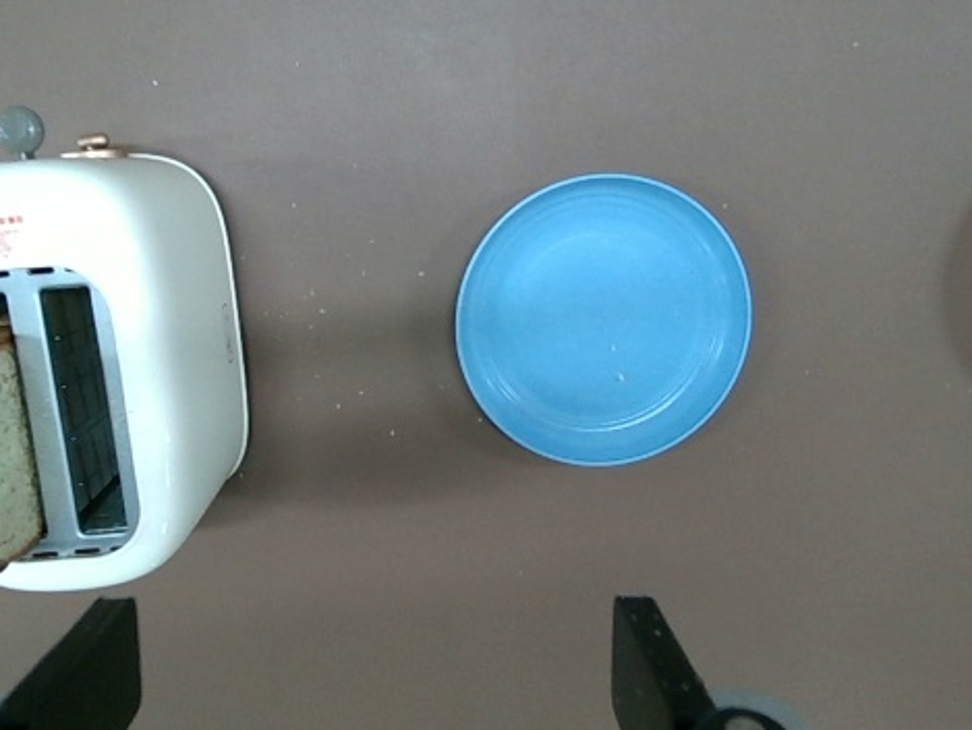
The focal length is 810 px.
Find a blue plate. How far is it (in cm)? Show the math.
Location: (604, 316)
Endpoints: (456, 320), (751, 320)
Size in pixels = 751 - 456 = 295 px
Actual size ~ 19.8 cm
Depth = focal length * actual size / size in pixels = 810 * 19.8 / 295 = 54.4 cm
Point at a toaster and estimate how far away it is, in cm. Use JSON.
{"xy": [94, 247], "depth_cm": 38.6}
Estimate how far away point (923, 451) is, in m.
0.58
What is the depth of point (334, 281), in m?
0.55
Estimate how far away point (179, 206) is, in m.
0.46
